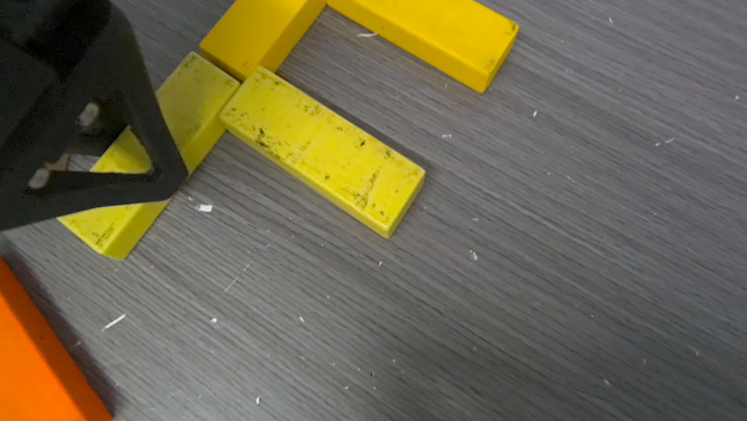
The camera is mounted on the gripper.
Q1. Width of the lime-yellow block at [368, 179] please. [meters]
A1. 0.031

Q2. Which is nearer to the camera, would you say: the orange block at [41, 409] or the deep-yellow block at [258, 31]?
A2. orange block

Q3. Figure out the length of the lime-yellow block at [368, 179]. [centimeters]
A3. 9.1

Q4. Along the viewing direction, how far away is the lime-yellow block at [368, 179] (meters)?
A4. 0.164

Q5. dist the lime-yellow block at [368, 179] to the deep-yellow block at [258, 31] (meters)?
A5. 0.087

